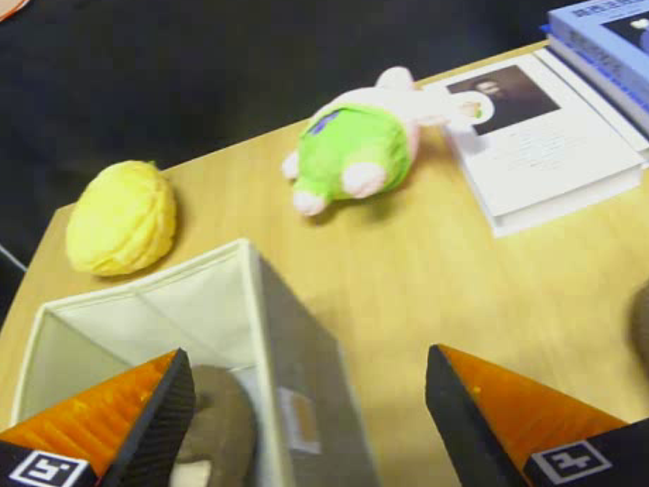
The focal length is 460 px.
1. Tell me the distance from the viewpoint to the open grey storage box at (315, 431). (in inches) Reply in plain English.
It's roughly 9.3 inches from the lens.
2. Tell me the distance from the viewpoint to the wooden table at (519, 275). (in inches) Reply in plain English.
It's roughly 15.1 inches from the lens.
3. Tell me the distance from the viewpoint to point (457, 188). (in inches) Reply in plain English.
It's roughly 18.9 inches from the lens.
